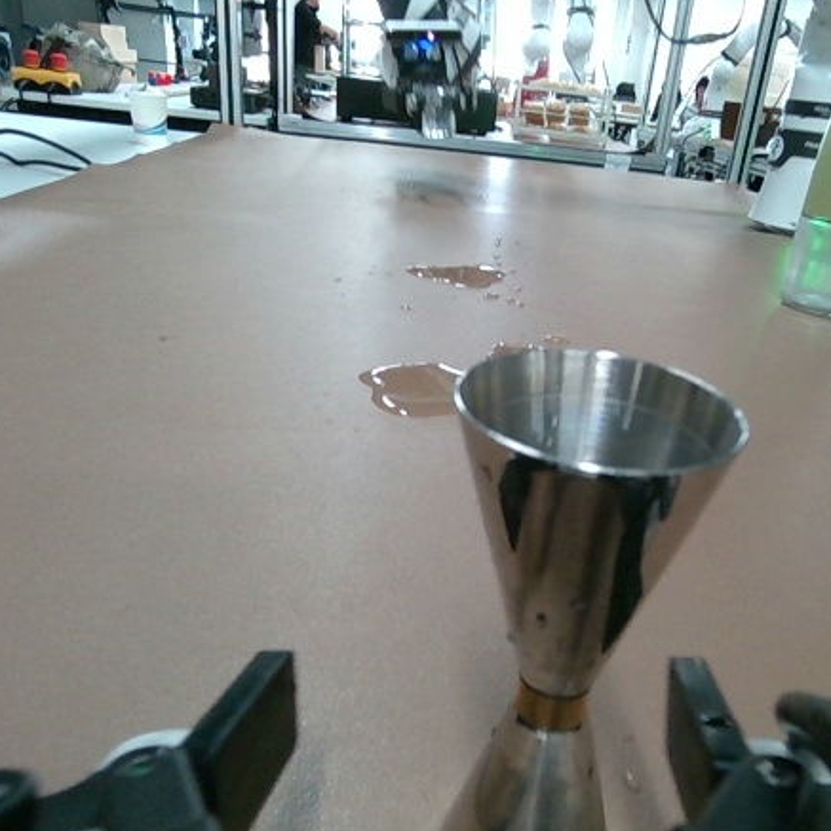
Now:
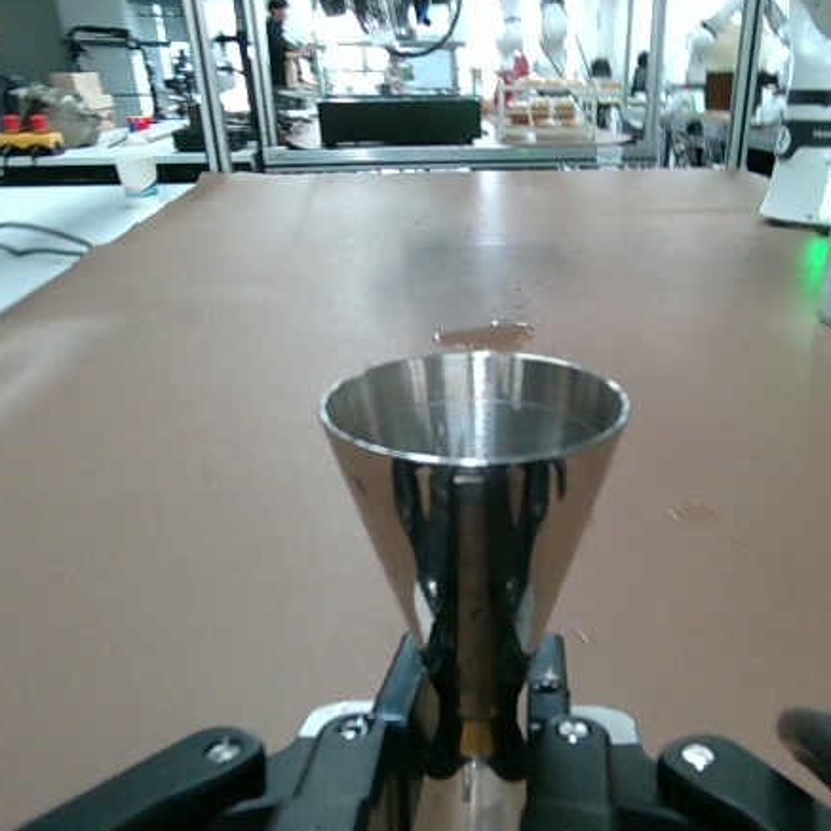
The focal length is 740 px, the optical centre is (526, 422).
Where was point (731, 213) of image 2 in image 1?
[721, 217]
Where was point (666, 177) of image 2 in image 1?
[666, 182]
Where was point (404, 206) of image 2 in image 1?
[408, 175]
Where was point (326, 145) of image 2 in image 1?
[341, 119]
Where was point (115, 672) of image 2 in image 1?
[44, 463]
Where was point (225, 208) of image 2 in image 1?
[232, 154]
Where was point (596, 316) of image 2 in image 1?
[568, 273]
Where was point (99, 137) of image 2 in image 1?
[118, 86]
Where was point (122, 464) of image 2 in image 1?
[85, 323]
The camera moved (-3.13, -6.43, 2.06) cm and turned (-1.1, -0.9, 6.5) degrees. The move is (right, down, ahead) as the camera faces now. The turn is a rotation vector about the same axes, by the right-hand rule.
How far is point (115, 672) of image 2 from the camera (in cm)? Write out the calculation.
In image 1: (44, 463)
Lens distortion: small
Corrected for the turn = (44, 463) rotated by (1.1, 0.9, -6.5) degrees = (68, 501)
Disparity in y = 501 - 672 = -171 px
Pixels from centre = 501 - 422 = 79 px
Depth = (focal length * move down - pixels from centre * move ahead) / disparity = (740 * (-6.43) - 79 * 2.06) / (-171) = (-4758.2 - 162.74) / (-171) = -4920.94 / (-171) = 28.8 cm
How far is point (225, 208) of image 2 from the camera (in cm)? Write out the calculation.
In image 1: (232, 154)
Lens distortion: small
Corrected for the turn = (232, 154) rotated by (1.1, 0.9, -6.5) degrees = (214, 174)
Disparity in y = 174 - 208 = -34 px
Pixels from centre = 174 - 422 = -248 px
Depth = (focal length * move down - pixels from centre * move ahead) / disparity = (740 * (-6.43) - (-248) * 2.06) / (-34) = (-4758.2 - (-510.88)) / (-34) = -4247.32 / (-34) = 124.9 cm
